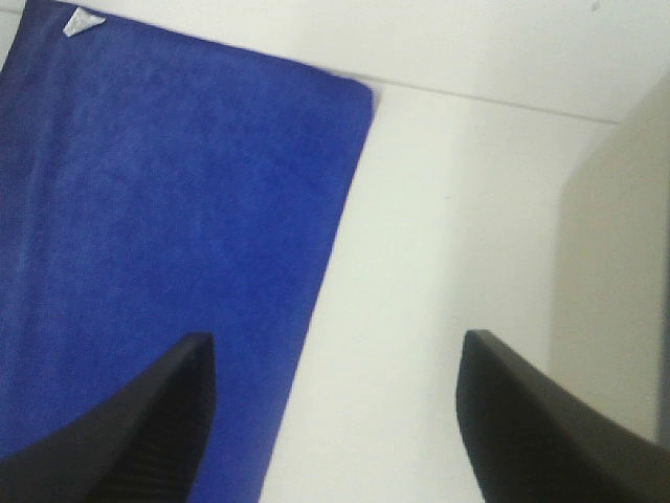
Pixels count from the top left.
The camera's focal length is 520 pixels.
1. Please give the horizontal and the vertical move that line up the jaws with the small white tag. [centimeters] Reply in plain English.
Move 20.3 centimeters left and 8.1 centimeters up.
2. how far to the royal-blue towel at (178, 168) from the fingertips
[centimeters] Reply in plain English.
approx 32.6 centimeters
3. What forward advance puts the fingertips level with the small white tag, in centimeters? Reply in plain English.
Something like 37.9 centimeters.
